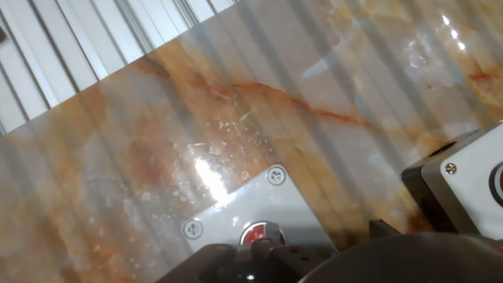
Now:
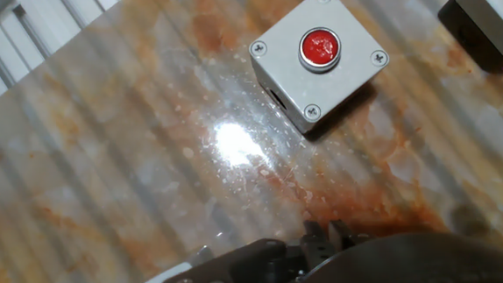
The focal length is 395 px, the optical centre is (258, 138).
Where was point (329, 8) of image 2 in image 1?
[279, 190]
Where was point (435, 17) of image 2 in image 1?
[398, 178]
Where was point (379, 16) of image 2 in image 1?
[338, 167]
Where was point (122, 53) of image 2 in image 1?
[40, 174]
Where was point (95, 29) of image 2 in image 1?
[13, 140]
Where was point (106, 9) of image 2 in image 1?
[31, 118]
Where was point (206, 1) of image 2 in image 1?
[149, 124]
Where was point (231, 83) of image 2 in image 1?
[165, 225]
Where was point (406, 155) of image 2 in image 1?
out of view
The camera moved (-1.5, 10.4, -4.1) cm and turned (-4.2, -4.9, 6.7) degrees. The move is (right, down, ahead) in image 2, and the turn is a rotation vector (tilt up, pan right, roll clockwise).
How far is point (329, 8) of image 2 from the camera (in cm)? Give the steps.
Match in image 1: (279, 190)
Lens distortion: small
Without the rotation = (279, 190) rotated by (4.2, 4.9, -6.7) degrees = (317, 156)
Shift in y = 156 - 8 = 148 px
Pixels from centre = 156 - 138 = 18 px
Depth = (focal length * move down - pixels from centre * move ahead) / shift = (395 * 10.4 - 18 * (-4.1)) / 148 = (4108 - (-73.8)) / 148 = 4181.8 / 148 = 28.3 cm
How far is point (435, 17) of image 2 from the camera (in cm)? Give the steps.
Match in image 1: (398, 178)
Lens distortion: small
Without the rotation = (398, 178) rotated by (4.2, 4.9, -6.7) degrees = (439, 131)
Shift in y = 131 - 17 = 114 px
Pixels from centre = 131 - 138 = -7 px
Depth = (focal length * move down - pixels from centre * move ahead) / shift = (395 * 10.4 - (-7) * (-4.1)) / 114 = (4108 - 28.7) / 114 = 4079.3 / 114 = 35.8 cm
